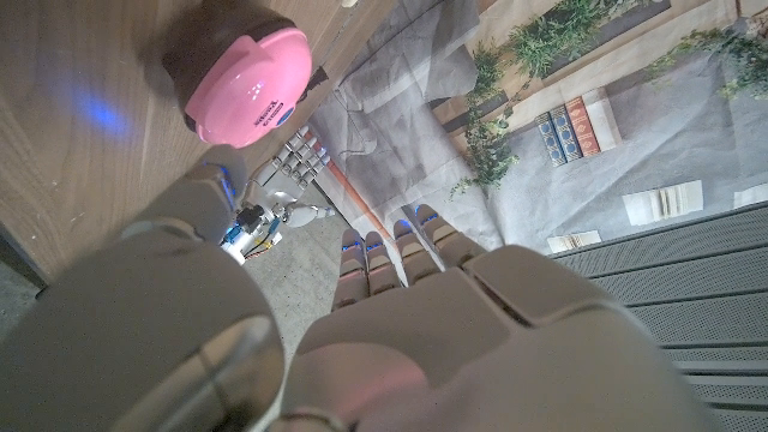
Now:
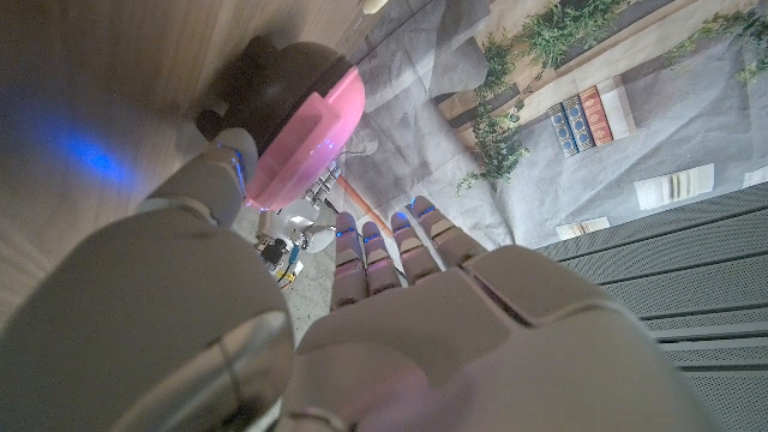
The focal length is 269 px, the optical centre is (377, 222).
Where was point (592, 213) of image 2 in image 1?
[582, 225]
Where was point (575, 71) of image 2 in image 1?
[560, 81]
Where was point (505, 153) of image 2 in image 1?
[495, 158]
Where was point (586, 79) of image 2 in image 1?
[571, 90]
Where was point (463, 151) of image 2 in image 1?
[457, 156]
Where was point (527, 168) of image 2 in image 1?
[517, 175]
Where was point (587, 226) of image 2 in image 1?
[578, 239]
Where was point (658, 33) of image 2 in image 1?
[638, 47]
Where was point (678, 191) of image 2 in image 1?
[668, 207]
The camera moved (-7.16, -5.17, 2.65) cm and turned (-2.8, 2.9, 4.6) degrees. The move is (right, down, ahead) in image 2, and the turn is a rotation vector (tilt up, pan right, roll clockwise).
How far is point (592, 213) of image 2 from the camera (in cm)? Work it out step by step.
Same point in image 1: (582, 225)
Lens distortion: small
Corrected for the turn = (582, 225) rotated by (2.8, -2.9, -4.6) degrees = (561, 197)
Disparity in x = 561 - 592 = -31 px
Pixels from centre = 561 - 377 = 184 px
Depth = (focal length · move right - pixels from centre · move ahead) / disparity = (269 · (-7.16) - 184 · 2.65) / (-31) = (-1926.04 - 487.6) / (-31) = -2413.64 / (-31) = 77.9 cm
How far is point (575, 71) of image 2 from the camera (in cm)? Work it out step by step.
Same point in image 1: (560, 81)
Lens distortion: small, but non-square pixels can throw off triangulation
Estimated depth ≈ 57.9 cm
